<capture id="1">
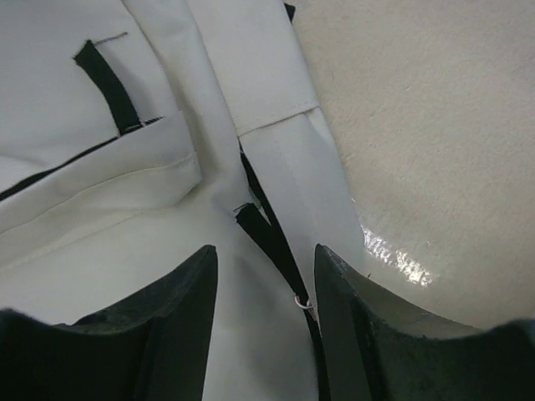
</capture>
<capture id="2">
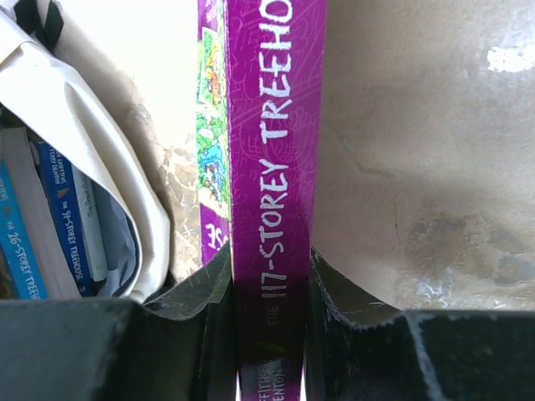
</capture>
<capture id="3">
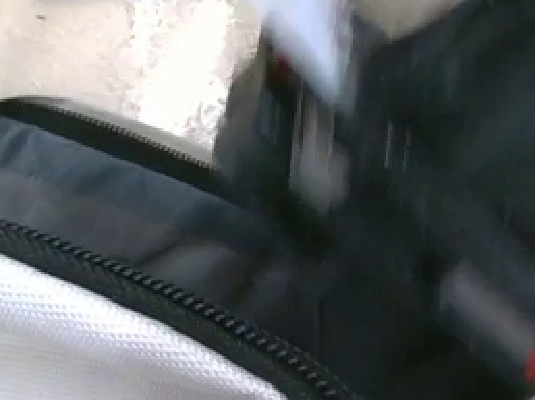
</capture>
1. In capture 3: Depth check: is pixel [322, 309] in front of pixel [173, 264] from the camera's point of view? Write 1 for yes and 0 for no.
1
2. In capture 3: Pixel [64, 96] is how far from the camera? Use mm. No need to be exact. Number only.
330
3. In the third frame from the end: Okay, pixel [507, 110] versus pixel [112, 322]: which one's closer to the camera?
pixel [112, 322]
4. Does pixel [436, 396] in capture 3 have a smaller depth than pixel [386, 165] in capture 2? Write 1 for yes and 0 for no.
0
